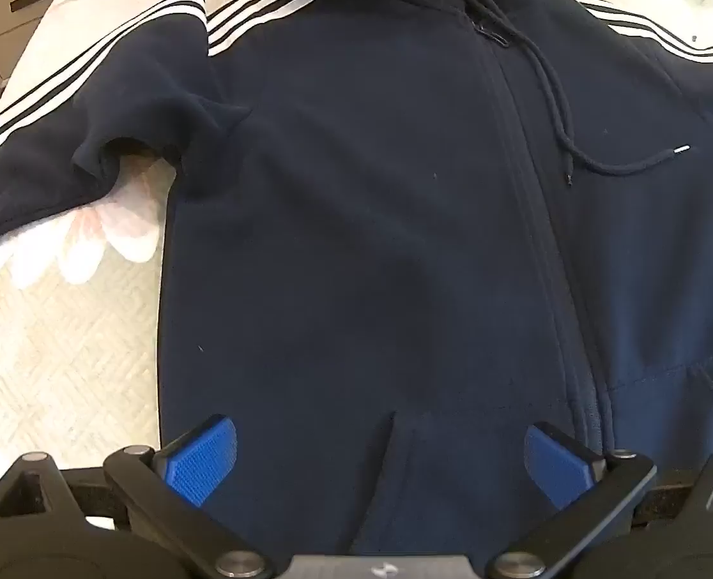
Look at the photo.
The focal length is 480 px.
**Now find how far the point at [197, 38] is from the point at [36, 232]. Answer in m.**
0.20m.

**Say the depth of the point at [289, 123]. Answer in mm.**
345mm.

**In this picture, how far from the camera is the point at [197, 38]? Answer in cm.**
33cm.

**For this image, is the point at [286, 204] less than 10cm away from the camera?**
No.

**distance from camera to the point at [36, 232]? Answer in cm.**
32cm.

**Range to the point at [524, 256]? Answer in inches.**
12in.

